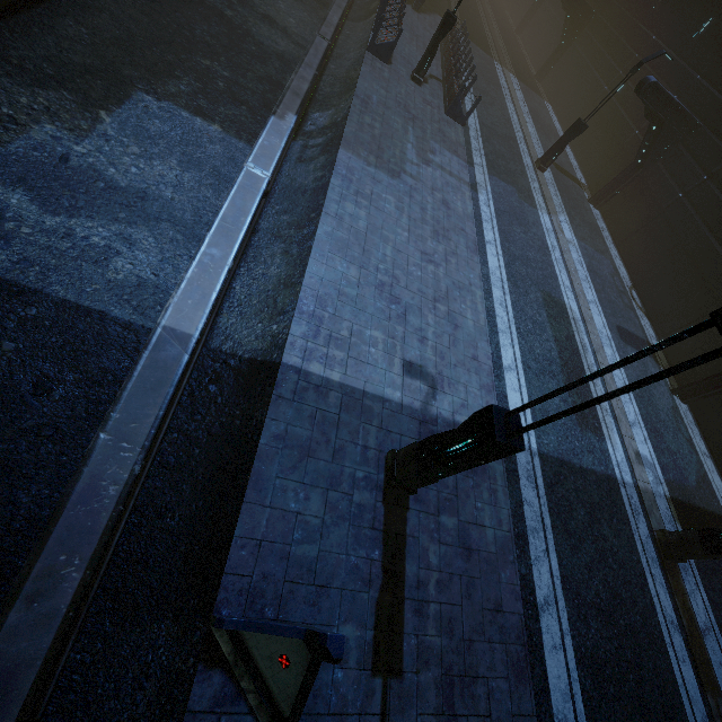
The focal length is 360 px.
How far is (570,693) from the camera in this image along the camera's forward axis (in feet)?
19.0

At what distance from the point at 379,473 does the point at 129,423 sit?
3815 mm

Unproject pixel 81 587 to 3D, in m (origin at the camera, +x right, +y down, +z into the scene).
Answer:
(-3.13, 2.54, 4.05)

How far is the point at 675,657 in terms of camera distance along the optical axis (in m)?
7.22

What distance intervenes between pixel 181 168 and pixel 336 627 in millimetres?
9818

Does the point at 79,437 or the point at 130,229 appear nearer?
the point at 79,437

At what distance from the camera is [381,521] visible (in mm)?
5672

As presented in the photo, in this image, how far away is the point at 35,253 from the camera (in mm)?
6184

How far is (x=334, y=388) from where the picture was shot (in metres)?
6.42

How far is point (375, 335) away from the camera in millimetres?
7504

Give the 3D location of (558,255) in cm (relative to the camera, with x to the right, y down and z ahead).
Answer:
(784, -418, 1429)

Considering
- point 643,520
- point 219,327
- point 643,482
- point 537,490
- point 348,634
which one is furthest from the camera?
point 643,482

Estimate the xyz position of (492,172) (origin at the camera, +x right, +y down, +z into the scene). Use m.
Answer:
(5.52, -7.93, 15.16)

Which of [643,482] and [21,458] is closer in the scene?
[21,458]

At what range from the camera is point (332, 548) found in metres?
5.14

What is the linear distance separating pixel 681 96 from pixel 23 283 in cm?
2714

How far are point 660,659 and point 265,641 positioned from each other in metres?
8.01

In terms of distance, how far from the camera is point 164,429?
566cm

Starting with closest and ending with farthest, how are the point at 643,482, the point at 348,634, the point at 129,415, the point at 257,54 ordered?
the point at 348,634, the point at 129,415, the point at 643,482, the point at 257,54

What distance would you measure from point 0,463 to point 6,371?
134cm

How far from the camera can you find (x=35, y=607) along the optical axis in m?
3.82

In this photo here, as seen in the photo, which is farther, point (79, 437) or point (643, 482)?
point (643, 482)

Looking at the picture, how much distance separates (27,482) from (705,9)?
107ft
